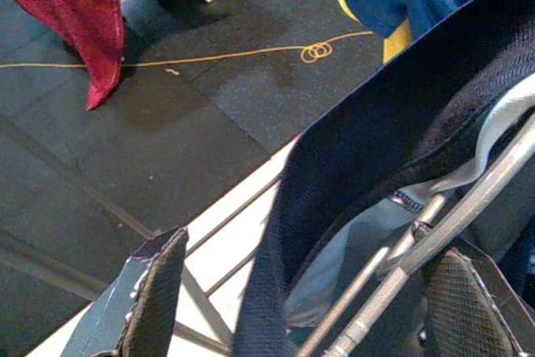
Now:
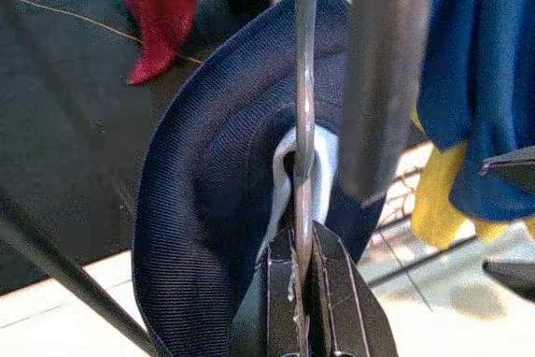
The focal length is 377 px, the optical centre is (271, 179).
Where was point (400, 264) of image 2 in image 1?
hidden
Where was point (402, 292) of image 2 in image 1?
hidden
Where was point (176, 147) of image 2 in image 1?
moved
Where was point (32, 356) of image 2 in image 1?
out of view
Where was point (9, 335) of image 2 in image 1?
out of view
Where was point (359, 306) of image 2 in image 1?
on the gripper
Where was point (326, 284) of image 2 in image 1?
on the gripper
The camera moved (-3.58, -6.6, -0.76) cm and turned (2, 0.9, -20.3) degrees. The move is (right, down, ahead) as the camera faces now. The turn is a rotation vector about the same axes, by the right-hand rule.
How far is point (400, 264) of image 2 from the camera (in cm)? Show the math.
Match in image 1: hidden, so can't triangulate
Depth by eye ≈ 89.9 cm
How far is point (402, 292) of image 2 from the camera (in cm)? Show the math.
Match in image 1: hidden, so can't triangulate
Depth by eye ≈ 86.5 cm
